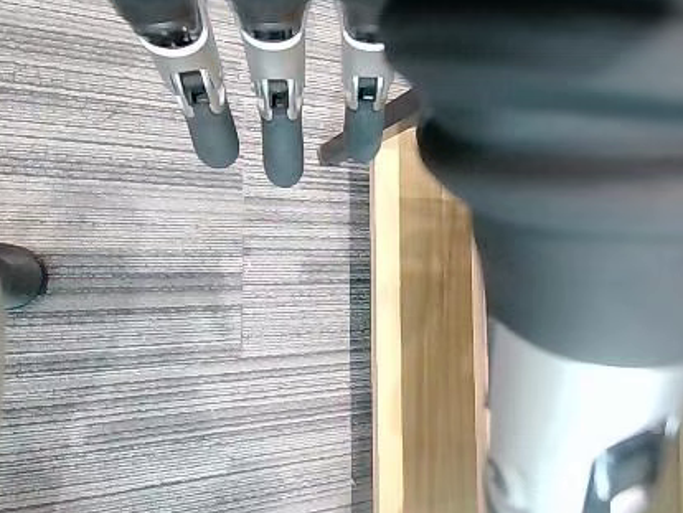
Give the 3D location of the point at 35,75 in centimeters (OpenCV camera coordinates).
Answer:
(-30.8, -18.3, 48.3)

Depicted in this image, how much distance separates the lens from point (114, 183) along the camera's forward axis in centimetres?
51.6

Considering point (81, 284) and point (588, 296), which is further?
point (81, 284)

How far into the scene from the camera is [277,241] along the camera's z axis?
1.957ft

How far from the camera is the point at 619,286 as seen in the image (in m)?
0.065

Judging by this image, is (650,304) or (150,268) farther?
(150,268)

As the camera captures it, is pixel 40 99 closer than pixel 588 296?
No

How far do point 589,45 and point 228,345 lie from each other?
1.817 ft

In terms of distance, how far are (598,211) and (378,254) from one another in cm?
47.8

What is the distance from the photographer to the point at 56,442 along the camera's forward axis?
49.1 centimetres

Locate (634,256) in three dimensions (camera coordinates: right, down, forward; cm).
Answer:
(3.5, 0.0, 6.2)

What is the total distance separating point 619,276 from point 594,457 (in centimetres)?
3.4

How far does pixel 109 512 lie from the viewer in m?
0.512

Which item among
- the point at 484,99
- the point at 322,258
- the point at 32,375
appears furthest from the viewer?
the point at 322,258

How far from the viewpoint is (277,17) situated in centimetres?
9.1

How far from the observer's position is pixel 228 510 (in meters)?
0.567

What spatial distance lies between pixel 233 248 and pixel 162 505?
0.938 ft

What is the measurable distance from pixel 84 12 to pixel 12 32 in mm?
73

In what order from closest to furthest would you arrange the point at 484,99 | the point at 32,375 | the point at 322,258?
the point at 484,99, the point at 32,375, the point at 322,258

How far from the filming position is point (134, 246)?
52.4 centimetres

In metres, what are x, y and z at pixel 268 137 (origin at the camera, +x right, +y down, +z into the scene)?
(-0.026, -0.042, 0.172)

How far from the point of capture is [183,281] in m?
0.547

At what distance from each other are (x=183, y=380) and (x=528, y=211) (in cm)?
53.8
